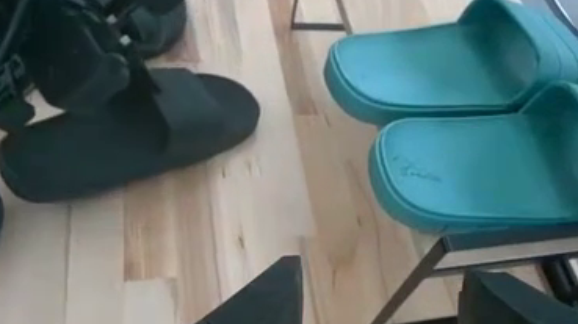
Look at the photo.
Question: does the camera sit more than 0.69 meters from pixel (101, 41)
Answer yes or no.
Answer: No

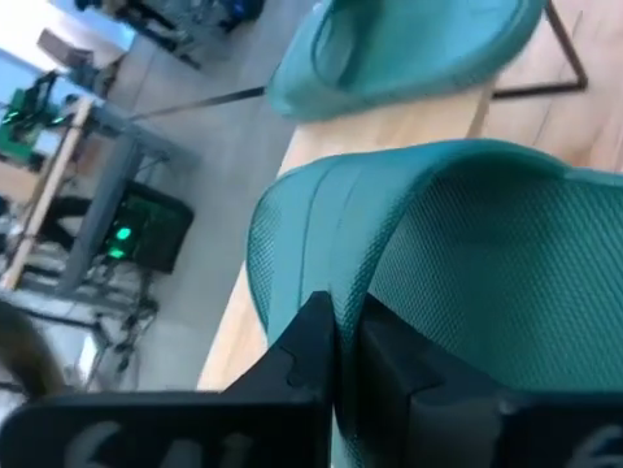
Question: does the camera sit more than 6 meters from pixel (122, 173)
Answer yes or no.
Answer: No

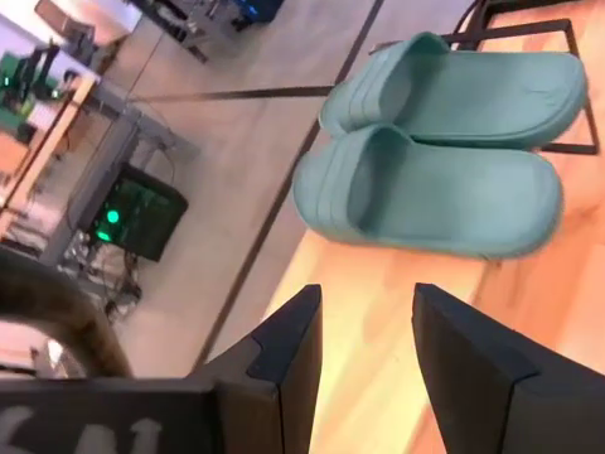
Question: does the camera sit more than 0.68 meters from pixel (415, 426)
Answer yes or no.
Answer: No

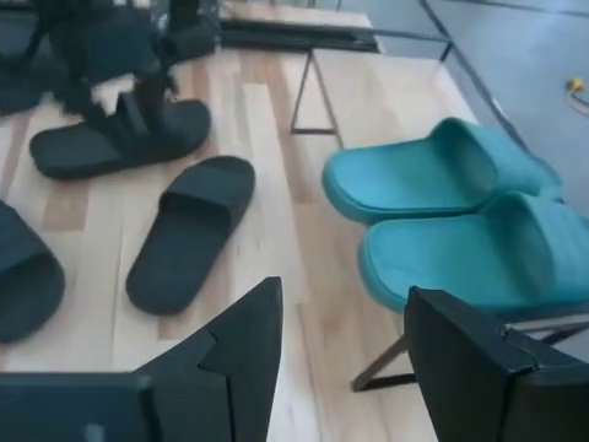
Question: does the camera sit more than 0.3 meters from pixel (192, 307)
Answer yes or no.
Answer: Yes

